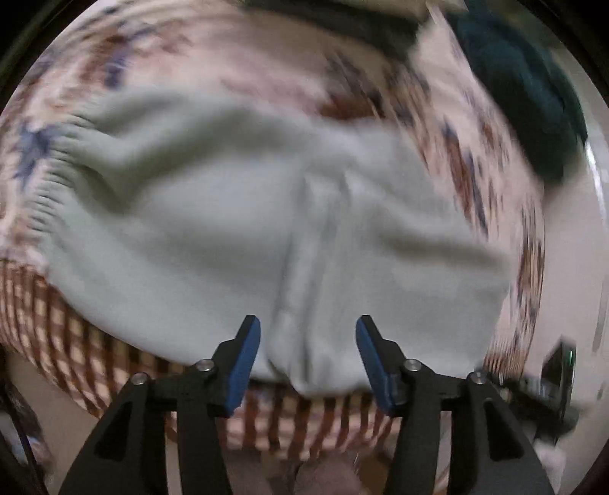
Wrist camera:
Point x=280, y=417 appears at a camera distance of 199 millimeters.
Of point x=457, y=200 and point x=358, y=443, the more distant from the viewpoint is point x=457, y=200.
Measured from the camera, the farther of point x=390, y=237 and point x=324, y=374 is point x=390, y=237.
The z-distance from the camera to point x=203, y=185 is 180 millimeters.
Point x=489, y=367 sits 336 millimeters from the camera.
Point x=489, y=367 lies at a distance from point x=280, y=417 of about 434 millimeters.
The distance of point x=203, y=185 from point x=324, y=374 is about 199 millimeters.
